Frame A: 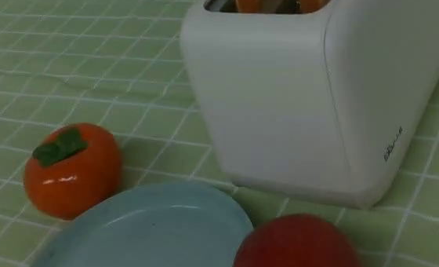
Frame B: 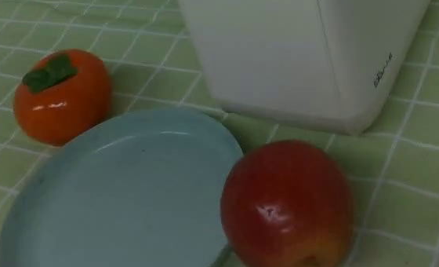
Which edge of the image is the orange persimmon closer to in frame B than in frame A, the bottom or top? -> top
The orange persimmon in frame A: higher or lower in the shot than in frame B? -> lower
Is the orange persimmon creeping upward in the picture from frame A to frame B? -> yes
